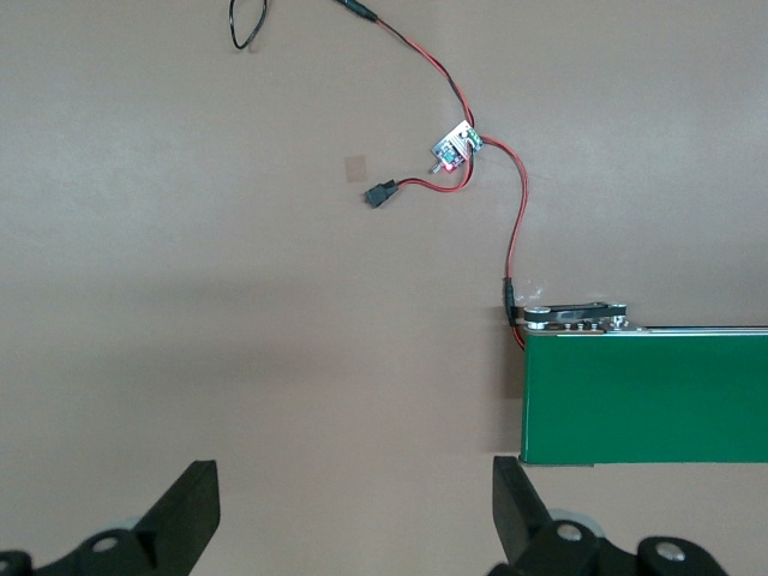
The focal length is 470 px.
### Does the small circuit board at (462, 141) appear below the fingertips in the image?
No.

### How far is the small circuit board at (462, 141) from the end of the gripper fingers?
0.439 m from the fingertips.

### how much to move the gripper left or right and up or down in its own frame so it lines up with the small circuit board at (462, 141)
It's 0.094 m right and 0.201 m up.

